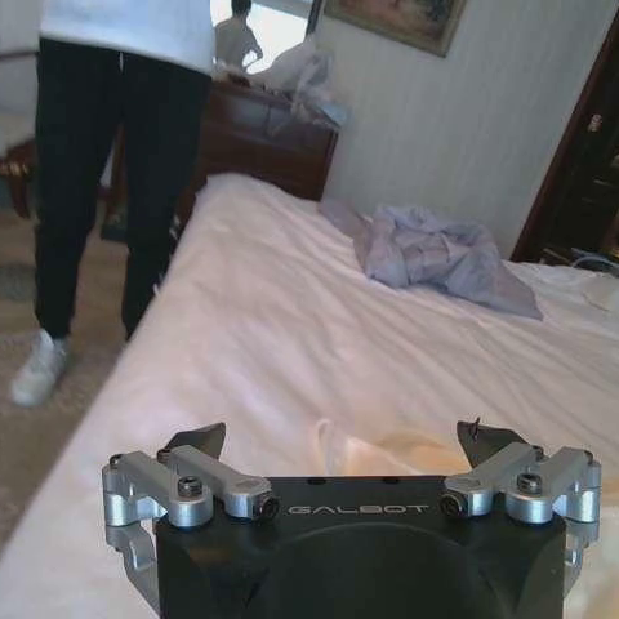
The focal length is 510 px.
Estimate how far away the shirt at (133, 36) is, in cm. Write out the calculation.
Real size: about 33.9 cm
Edges: (45, 36), (213, 36)
Size in pixels = 213 - 45 = 168 px
Distance from the camera = focal length * real size / size in pixels = 510 * 33.9 / 168 = 102.9 cm
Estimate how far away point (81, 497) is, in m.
0.311
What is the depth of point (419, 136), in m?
3.311
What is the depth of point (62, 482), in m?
0.333
